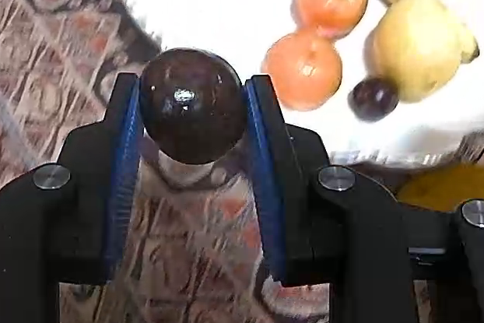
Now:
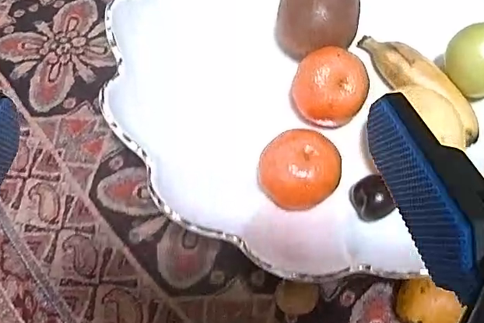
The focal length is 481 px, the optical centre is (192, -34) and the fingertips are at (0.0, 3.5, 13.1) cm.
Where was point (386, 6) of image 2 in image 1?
out of view
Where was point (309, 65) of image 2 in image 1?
out of view
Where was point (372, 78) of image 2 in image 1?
out of view
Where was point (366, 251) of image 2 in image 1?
[368, 145]
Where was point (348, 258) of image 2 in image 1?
[351, 152]
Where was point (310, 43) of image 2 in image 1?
out of view
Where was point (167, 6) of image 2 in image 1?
out of view
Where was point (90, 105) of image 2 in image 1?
[96, 5]
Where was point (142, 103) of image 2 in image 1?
out of view
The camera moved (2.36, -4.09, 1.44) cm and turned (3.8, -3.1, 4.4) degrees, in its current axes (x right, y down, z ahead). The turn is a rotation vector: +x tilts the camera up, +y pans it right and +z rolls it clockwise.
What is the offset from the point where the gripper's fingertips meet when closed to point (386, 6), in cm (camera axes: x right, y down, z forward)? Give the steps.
Match in image 1: out of view, so can't triangulate
Depth ~ 34.0 cm
Right of the camera ~ 14.6 cm
Down from the camera ~ 3.0 cm
From the fingertips = (right, down, depth) - fingertips = (14.6, 3.0, 34.0) - (0.0, 3.5, 13.1) = (14.6, -0.5, 20.9) cm
Would the fingertips close on that exact spot? no
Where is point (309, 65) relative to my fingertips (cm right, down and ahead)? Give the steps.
Match in image 1: out of view, so can't triangulate
Depth ~ 27.1 cm
Right of the camera ~ 6.8 cm
Down from the camera ~ 5.8 cm
From the fingertips = (right, down, depth) - fingertips = (6.8, 5.8, 27.1) - (0.0, 3.5, 13.1) = (6.8, 2.3, 14.0) cm
Would the fingertips close on that exact spot? no
